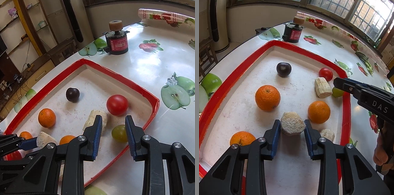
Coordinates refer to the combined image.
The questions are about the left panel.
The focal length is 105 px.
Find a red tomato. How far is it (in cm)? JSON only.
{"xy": [117, 105], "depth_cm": 14.8}
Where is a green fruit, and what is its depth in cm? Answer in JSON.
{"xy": [120, 133], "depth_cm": 12.9}
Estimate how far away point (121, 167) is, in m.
0.116
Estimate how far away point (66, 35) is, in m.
1.703
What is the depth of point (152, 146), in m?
0.067
